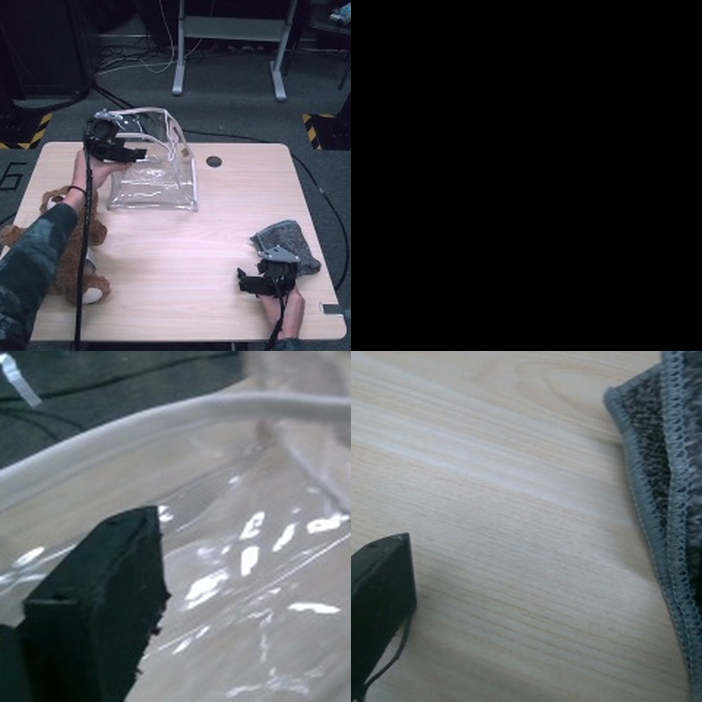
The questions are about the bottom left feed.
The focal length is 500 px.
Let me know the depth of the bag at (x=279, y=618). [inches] 12.2 in
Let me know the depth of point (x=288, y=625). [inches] 12.0 in
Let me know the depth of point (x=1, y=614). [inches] 12.9 in
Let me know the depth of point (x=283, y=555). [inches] 13.1 in
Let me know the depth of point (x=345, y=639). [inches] 11.7 in
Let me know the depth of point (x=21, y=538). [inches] 14.1 in
